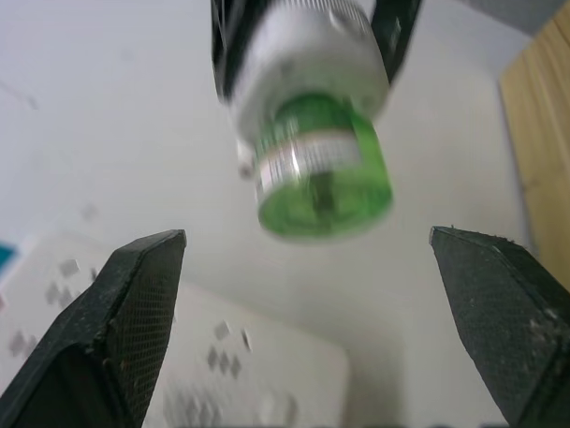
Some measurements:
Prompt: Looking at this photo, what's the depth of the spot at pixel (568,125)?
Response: About 36.7 cm.

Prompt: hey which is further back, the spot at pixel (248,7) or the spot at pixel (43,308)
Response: The spot at pixel (43,308).

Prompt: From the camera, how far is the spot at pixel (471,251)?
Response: About 8.5 cm.

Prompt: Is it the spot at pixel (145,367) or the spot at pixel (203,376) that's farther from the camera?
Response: The spot at pixel (203,376).

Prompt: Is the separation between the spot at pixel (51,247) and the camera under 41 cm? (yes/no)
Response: Yes.

